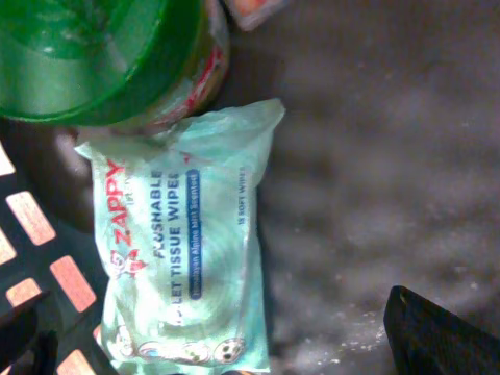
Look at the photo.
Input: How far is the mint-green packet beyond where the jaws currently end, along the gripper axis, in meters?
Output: 0.036 m
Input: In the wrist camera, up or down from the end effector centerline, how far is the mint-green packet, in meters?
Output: 0.023 m up
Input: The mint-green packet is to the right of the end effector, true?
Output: no
